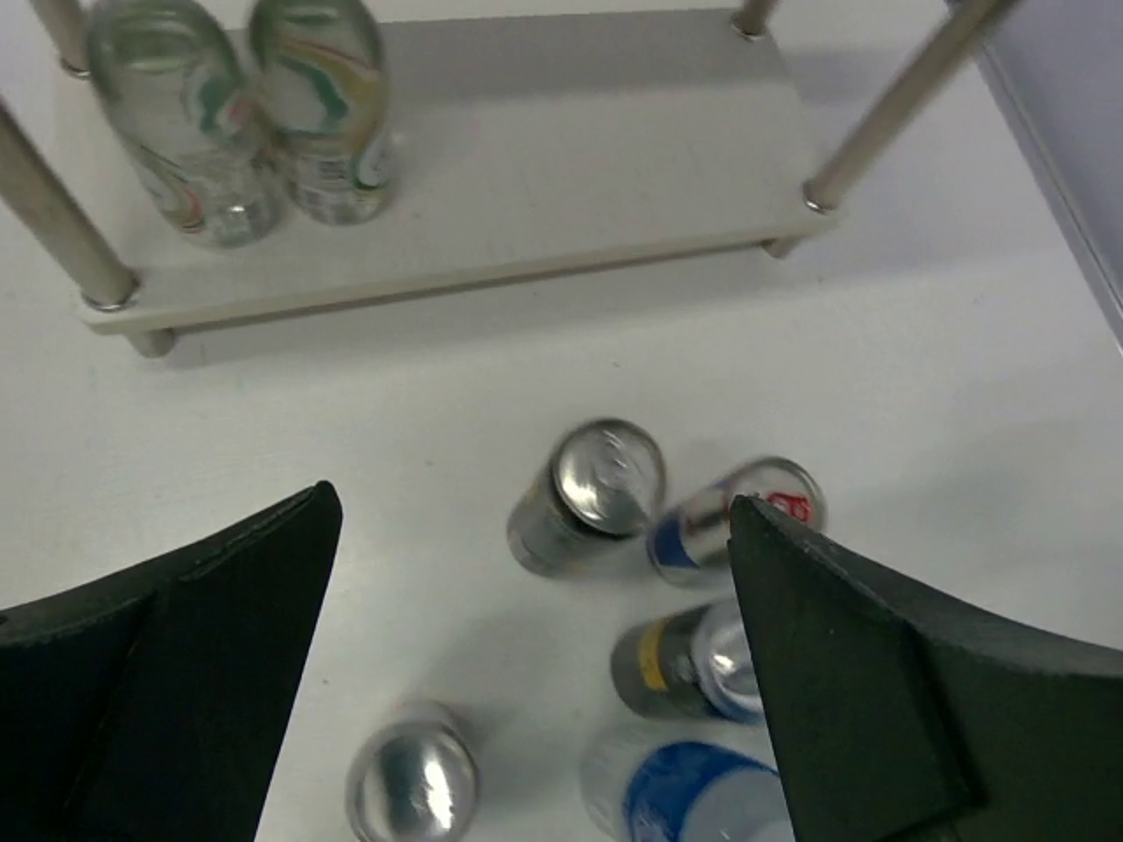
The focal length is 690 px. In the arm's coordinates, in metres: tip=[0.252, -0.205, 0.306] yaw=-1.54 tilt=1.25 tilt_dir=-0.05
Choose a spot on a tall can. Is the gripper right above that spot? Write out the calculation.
Tall can: at (599, 492)
Spot straight below the gripper: (439, 619)
Offset right in the image ~ 0.058 m
Offset up in the image ~ 0.045 m
Image right, in the arm's axes = (cos(yaw), sin(yaw)) = (cos(-1.54), sin(-1.54)) = (0.031, -1.000)
Image up, in the arm's axes = (-sin(yaw), cos(yaw)) = (1.000, 0.031)
Move = offset right * image right + offset up * image up = 0.058 * (0.031, -1.000) + 0.045 * (1.000, 0.031) = (0.047, -0.057) m
Target = tip + move = (0.252, -0.205) + (0.047, -0.057) = (0.299, -0.262) m
Length of the move = sqrt(0.047**2 + (-0.057)**2) = 0.074 m
Lined up (within 0.02 m)? 0.074 >= 0.02, so no
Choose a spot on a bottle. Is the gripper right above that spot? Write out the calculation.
Bottle: at (169, 79)
Spot straight below the gripper: (439, 619)
Offset right in the image ~ -0.140 m
Offset up in the image ~ 0.201 m
Image right, in the arm's axes = (cos(yaw), sin(yaw)) = (cos(-1.54), sin(-1.54)) = (0.031, -1.000)
Image up, in the arm's axes = (-sin(yaw), cos(yaw)) = (1.000, 0.031)
Move = offset right * image right + offset up * image up = -0.140 * (0.031, -1.000) + 0.201 * (1.000, 0.031) = (0.197, 0.146) m
Target = tip + move = (0.252, -0.205) + (0.197, 0.146) = (0.449, -0.059) m
Length of the move = sqrt(0.197**2 + 0.146**2) = 0.245 m
Lined up (within 0.02 m)? 0.245 >= 0.02, so no
